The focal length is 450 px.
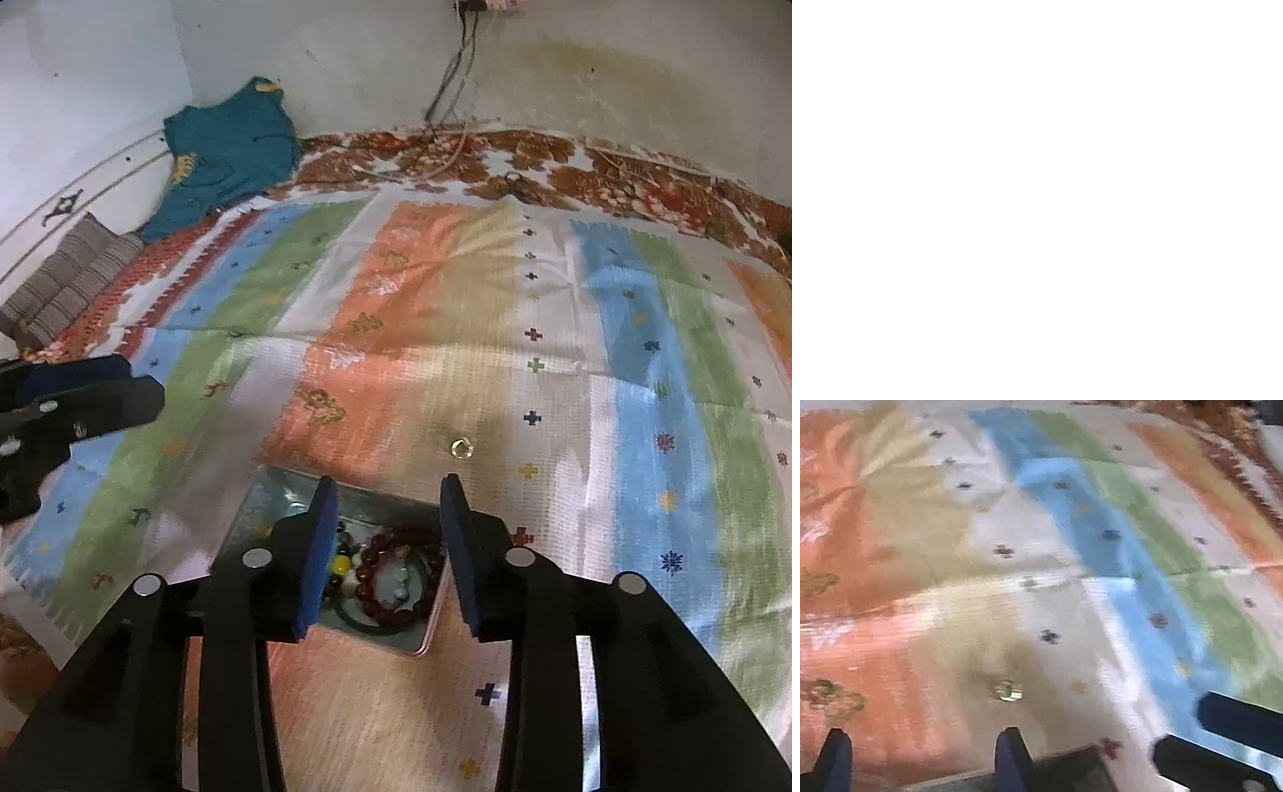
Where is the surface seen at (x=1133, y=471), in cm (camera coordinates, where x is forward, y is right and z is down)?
(69.9, 15.4, -19.6)

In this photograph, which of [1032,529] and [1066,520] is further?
[1066,520]

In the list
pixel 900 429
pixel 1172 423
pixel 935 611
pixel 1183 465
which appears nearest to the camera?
pixel 935 611

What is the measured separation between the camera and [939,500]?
1.593ft

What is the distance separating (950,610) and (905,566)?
61mm

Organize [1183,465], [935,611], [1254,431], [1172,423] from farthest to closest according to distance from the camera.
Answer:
1. [1254,431]
2. [1172,423]
3. [1183,465]
4. [935,611]

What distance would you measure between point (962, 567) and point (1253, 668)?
0.342 metres

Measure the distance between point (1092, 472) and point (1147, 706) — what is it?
0.375 m

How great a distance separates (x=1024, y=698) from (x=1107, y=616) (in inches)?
4.98

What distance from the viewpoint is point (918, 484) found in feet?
1.627

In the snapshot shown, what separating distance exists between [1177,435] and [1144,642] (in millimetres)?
618

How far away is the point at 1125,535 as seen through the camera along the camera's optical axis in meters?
0.540

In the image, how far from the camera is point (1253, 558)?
0.655 metres

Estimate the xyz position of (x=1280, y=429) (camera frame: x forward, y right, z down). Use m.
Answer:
(1.026, 0.656, -0.434)

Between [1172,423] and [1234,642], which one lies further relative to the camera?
[1172,423]

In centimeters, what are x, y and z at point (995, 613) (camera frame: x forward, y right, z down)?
(39.9, -4.0, 1.6)

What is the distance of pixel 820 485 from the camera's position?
1.461 ft

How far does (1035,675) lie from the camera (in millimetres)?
372

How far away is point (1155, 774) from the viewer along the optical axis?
0.331m

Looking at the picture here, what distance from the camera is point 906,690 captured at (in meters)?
0.325

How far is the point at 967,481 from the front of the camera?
52.5 cm

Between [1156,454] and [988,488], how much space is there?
0.396 m

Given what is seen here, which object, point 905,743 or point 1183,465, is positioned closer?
point 905,743
